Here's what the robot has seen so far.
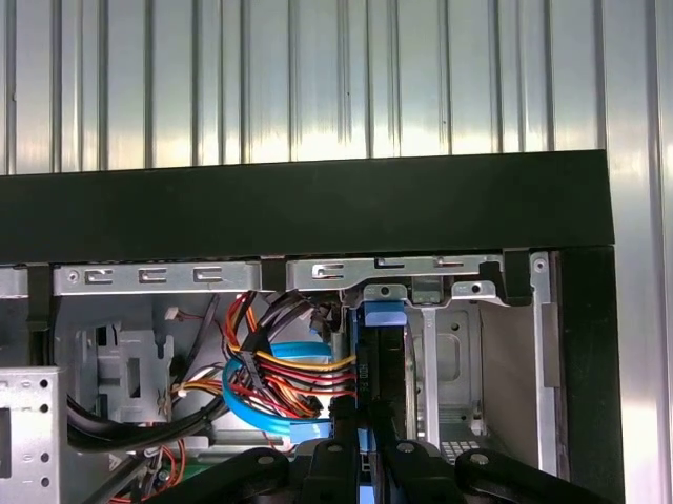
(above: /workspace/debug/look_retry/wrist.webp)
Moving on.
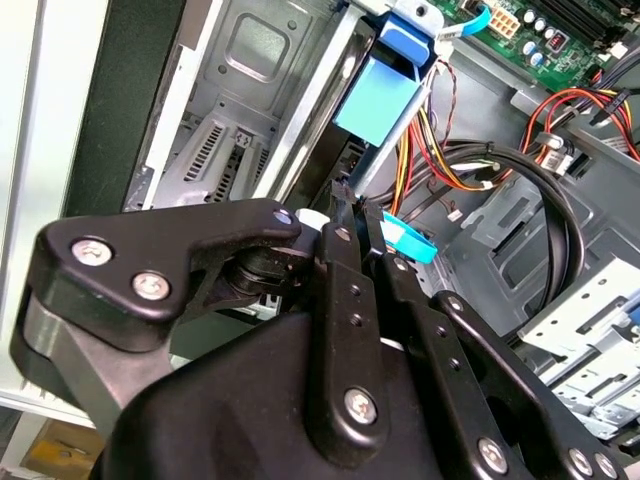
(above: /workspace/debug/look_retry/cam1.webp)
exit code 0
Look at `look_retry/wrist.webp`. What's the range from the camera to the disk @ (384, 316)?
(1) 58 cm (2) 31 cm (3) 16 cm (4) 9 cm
3
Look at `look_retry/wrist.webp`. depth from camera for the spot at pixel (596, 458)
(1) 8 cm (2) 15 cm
2
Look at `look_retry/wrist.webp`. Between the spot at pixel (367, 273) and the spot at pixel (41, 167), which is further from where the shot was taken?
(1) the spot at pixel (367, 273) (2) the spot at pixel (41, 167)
2
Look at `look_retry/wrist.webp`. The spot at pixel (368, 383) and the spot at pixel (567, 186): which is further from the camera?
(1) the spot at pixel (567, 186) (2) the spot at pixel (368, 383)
2
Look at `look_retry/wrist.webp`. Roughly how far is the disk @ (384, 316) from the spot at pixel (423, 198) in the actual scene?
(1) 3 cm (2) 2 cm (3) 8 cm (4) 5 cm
4
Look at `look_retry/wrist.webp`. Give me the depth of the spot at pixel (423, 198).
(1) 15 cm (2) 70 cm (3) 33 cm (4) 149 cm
1
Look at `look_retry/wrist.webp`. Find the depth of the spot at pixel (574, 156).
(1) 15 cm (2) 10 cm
1
